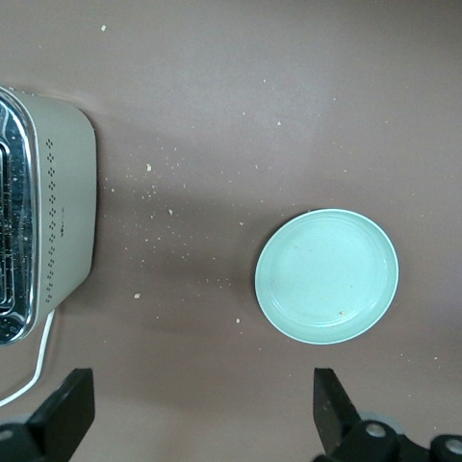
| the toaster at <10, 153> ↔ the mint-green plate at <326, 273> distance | 0.409m |
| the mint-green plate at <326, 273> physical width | 0.198m |
